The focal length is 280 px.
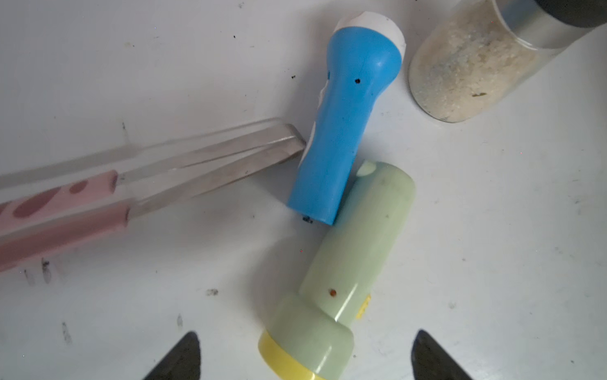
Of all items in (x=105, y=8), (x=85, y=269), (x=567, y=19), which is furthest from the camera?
(x=105, y=8)

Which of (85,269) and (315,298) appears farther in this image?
(85,269)

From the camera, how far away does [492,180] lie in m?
0.20

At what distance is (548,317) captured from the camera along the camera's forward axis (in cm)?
19.1

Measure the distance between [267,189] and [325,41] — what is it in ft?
0.36

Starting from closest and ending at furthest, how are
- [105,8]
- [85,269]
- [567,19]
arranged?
[567,19]
[85,269]
[105,8]

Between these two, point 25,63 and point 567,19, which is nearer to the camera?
point 567,19

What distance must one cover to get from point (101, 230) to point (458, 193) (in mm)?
232

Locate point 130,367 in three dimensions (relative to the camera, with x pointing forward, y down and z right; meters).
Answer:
(0.162, 0.097, -0.101)

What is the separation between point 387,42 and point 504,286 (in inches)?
6.72

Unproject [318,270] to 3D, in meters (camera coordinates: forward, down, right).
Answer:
(0.149, 0.040, 0.008)

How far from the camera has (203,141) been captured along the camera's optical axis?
183mm

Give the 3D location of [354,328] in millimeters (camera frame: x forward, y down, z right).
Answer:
(177, 83, 33)

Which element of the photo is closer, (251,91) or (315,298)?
(315,298)

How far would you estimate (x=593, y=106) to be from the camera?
0.715ft

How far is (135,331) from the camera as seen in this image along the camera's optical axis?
16.5cm

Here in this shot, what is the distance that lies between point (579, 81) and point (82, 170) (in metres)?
0.37

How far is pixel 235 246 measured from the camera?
17.7cm

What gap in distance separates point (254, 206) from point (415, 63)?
14.2cm

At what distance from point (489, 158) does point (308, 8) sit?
0.555 feet

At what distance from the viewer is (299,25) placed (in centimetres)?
20.1

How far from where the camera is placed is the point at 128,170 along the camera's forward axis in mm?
176

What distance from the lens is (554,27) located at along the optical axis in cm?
11.6
